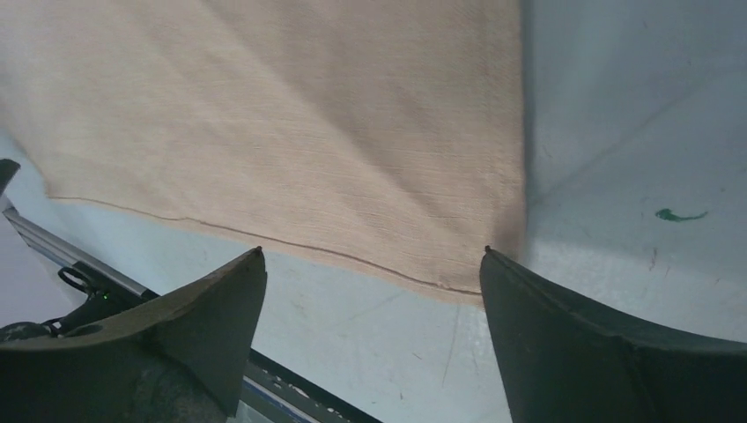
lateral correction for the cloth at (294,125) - left
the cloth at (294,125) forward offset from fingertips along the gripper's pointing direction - 64 mm
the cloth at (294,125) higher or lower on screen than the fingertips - higher
